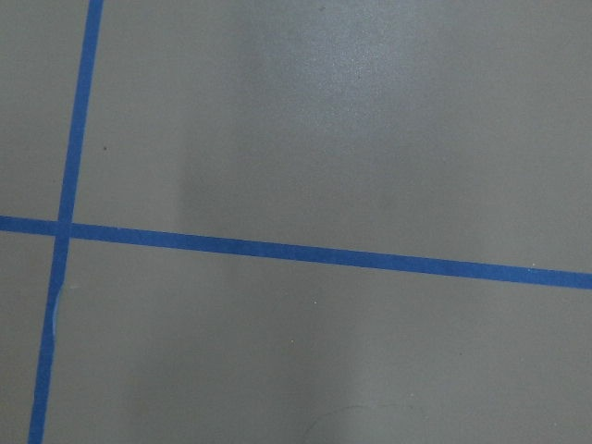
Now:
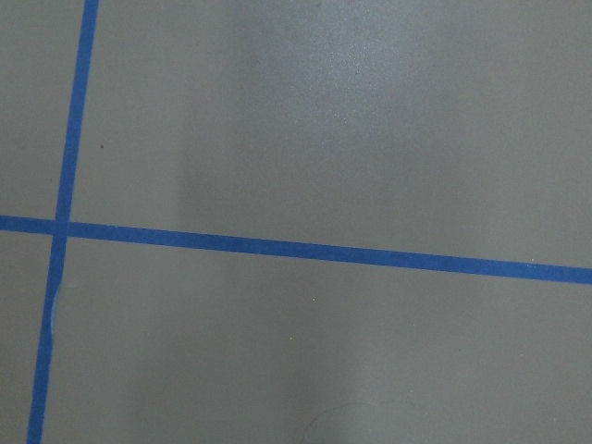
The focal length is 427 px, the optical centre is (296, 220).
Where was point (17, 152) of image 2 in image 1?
[20, 153]
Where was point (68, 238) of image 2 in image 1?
[71, 239]
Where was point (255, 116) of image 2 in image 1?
[258, 119]
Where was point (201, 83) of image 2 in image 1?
[204, 86]
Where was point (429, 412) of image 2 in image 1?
[429, 415]
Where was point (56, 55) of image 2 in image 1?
[60, 56]
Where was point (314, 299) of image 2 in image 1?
[315, 302]
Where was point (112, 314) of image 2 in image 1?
[113, 316]
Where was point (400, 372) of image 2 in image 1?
[400, 375]
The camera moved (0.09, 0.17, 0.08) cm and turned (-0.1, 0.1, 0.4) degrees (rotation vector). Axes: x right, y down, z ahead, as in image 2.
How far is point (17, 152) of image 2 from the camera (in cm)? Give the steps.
Same point in image 1: (20, 153)
Lens distortion: small
Without the rotation = (20, 153) rotated by (0.1, -0.1, -0.4) degrees = (18, 154)
Parallax in y = 154 - 152 = 2 px, too small to triangulate
Depth ≈ 29.1 cm
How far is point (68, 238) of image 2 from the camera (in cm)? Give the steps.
Same point in image 1: (71, 239)
Lens distortion: small
Without the rotation = (71, 239) rotated by (0.1, -0.1, -0.4) degrees = (70, 240)
Parallax in x = 70 - 68 = 2 px, too small to triangulate
Depth ≈ 28.8 cm
